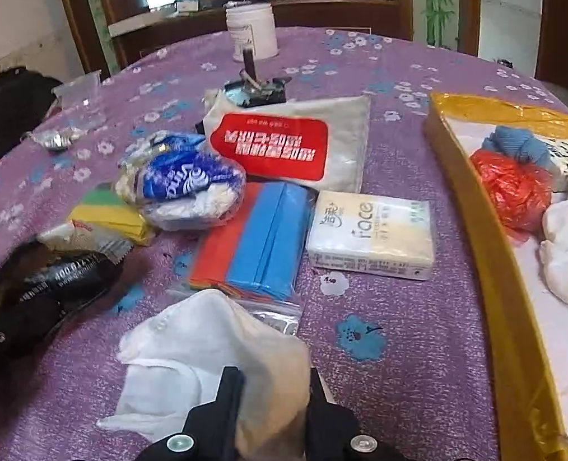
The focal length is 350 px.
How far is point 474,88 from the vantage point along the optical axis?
42.4 centimetres

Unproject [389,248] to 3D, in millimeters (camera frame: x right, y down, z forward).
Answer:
(51, 8, 162)

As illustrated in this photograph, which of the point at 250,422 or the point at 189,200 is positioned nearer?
the point at 250,422

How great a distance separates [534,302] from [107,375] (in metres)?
0.218

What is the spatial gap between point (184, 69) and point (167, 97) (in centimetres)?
18.2

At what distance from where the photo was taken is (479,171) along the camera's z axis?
19.1cm

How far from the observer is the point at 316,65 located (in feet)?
1.679

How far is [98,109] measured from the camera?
0.427 meters

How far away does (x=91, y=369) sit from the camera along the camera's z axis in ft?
0.447

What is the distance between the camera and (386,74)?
46.1 centimetres

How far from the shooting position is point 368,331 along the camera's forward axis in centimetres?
14.6

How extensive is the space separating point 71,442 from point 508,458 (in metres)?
0.181

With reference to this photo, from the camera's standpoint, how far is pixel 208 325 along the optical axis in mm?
115

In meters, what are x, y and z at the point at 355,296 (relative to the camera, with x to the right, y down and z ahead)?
(0.035, 0.031, 0.162)

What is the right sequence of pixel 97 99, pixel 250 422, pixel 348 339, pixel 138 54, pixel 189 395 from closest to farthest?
1. pixel 250 422
2. pixel 189 395
3. pixel 348 339
4. pixel 97 99
5. pixel 138 54

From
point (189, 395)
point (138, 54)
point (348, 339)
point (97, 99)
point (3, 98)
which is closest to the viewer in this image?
point (189, 395)

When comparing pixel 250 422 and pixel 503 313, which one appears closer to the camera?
pixel 250 422

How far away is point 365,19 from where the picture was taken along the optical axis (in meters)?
1.046

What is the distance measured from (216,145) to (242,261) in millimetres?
95

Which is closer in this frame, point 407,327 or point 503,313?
point 503,313

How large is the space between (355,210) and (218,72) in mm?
465

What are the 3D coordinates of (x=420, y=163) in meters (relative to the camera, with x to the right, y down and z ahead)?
(0.107, -0.056, 0.253)

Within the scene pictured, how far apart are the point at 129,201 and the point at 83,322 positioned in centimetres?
7.6
